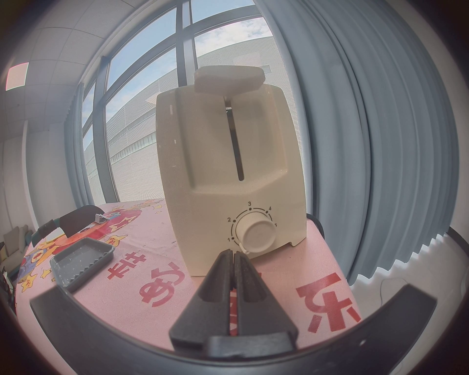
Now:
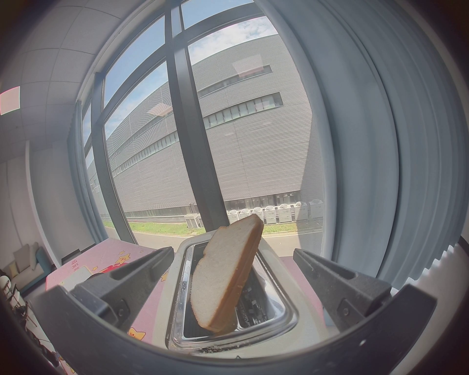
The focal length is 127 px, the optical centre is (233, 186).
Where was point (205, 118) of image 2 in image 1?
hidden
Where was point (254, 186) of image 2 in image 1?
hidden
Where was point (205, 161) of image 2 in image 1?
hidden
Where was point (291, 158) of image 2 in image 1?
hidden
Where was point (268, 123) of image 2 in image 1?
hidden
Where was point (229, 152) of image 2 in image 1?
hidden
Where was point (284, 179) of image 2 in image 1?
hidden
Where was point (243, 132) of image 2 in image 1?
hidden
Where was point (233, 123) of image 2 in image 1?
hidden
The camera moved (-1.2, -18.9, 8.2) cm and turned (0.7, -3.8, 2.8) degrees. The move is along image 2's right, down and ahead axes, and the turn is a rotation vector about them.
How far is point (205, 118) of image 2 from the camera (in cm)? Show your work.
Same point in image 1: hidden, so can't triangulate
Estimated depth ≈ 66.8 cm
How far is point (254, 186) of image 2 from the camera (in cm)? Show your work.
Same point in image 1: hidden, so can't triangulate
Estimated depth ≈ 68.1 cm
